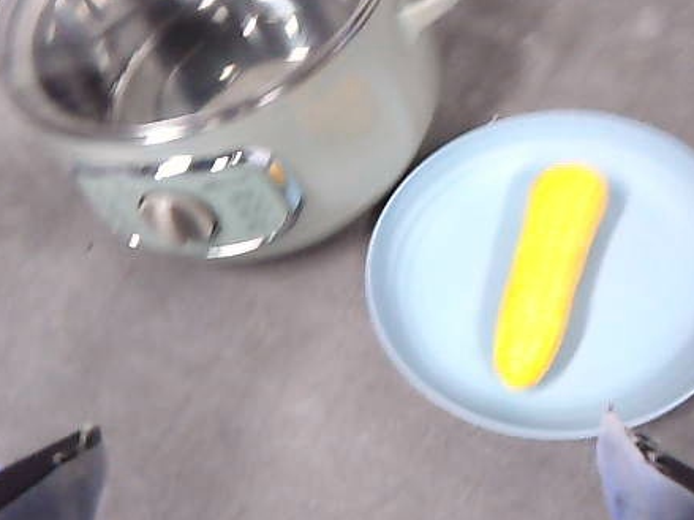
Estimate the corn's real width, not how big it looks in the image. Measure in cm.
3.6 cm

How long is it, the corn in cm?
12.8 cm

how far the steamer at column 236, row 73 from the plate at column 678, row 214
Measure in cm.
30.2 cm

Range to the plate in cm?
39.9 cm

